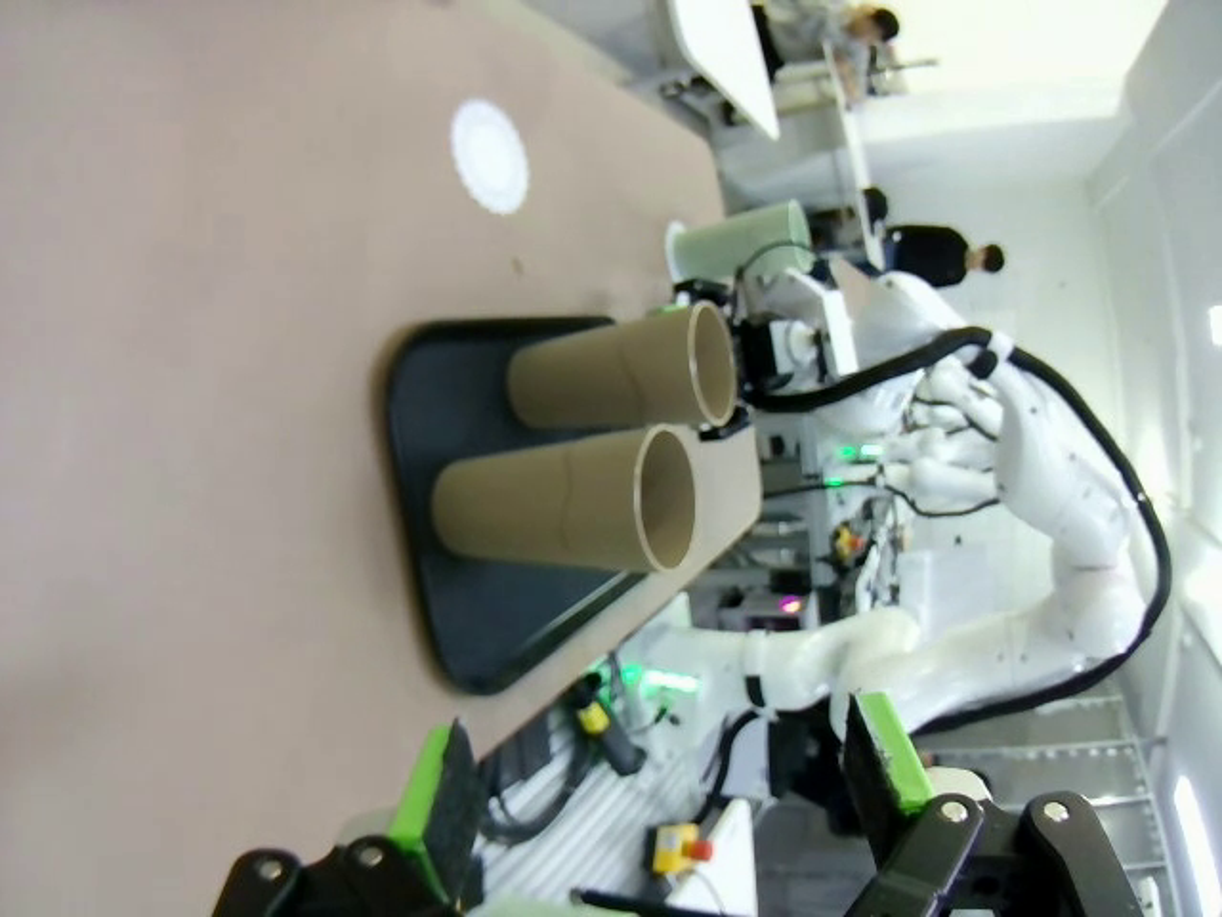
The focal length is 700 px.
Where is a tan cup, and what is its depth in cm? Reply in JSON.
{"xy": [596, 501], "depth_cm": 37.3}
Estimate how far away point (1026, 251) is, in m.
4.014
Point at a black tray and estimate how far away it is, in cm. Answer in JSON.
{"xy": [499, 616], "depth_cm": 50.5}
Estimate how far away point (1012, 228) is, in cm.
401.6
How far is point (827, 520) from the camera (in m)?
2.200
